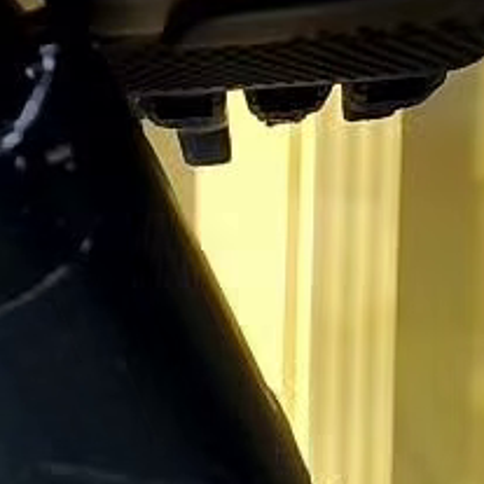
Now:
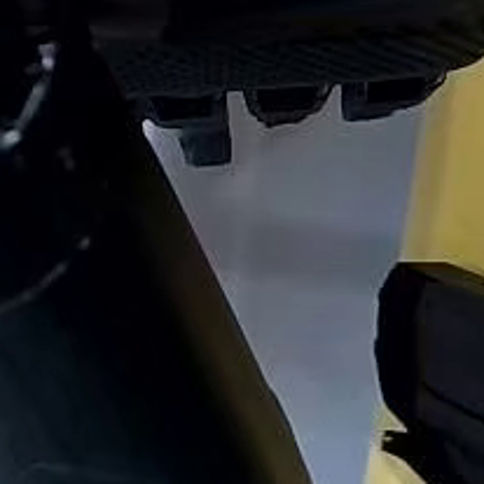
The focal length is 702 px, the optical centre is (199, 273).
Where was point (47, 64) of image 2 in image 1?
on the gripper
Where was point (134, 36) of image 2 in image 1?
on the gripper
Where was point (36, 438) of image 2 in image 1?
on the gripper
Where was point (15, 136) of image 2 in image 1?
on the gripper
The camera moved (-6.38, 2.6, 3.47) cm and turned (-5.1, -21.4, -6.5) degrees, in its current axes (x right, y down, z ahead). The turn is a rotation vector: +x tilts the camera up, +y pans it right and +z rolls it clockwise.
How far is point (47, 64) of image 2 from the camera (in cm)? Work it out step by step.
Match in image 1: it moves with the camera, so can't triangulate
Depth ~ 5.4 cm
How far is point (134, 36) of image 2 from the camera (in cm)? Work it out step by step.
Match in image 1: it moves with the camera, so can't triangulate
Depth ~ 6.5 cm
